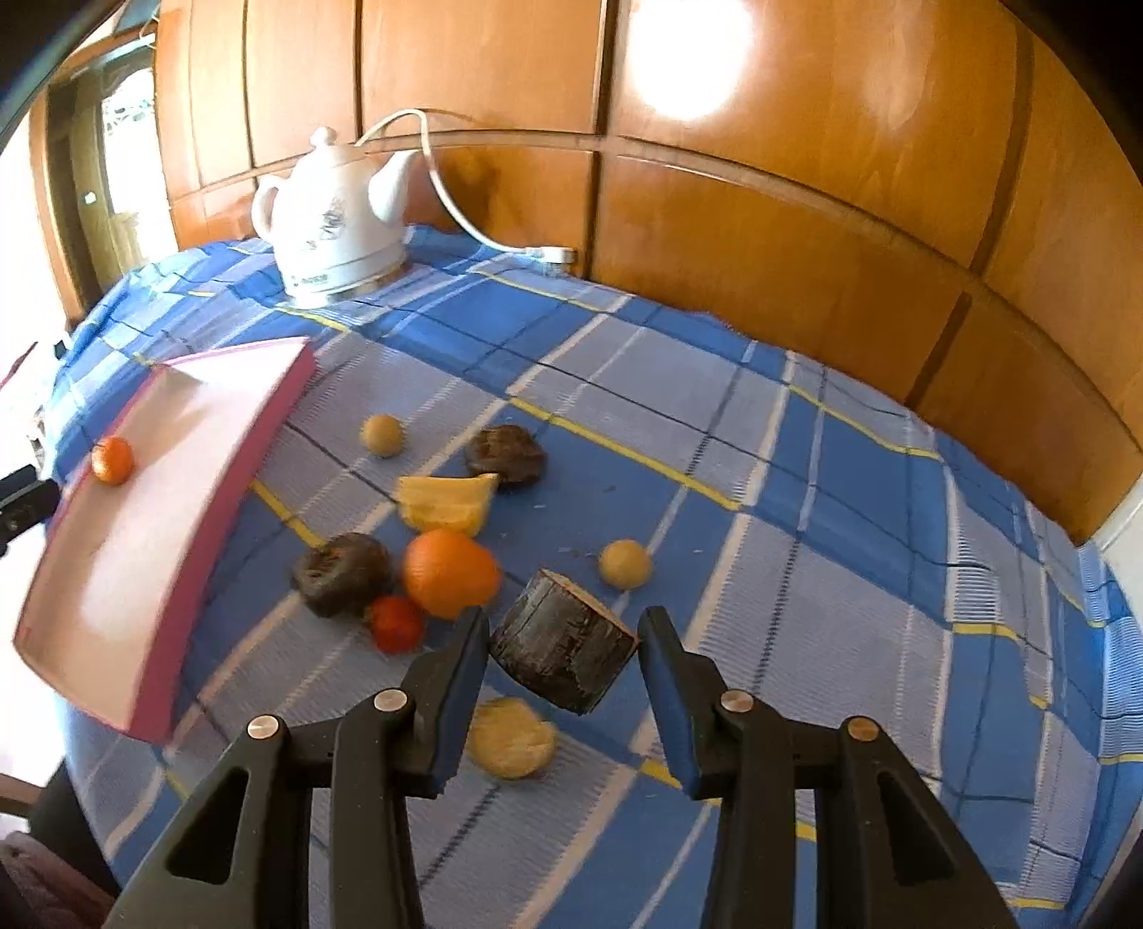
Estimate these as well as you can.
[request] Using clock directions with 12 straight ahead, is the blue checked cloth at (839, 553) nearer 9 o'clock or 3 o'clock for someone in front of the camera facing it?
[reply] 9 o'clock.
[request] If the camera turned away from the blue checked cloth at (839, 553) by mistake, from which edge of the view would the blue checked cloth at (839, 553) leave, left or right?
[reply] Right.
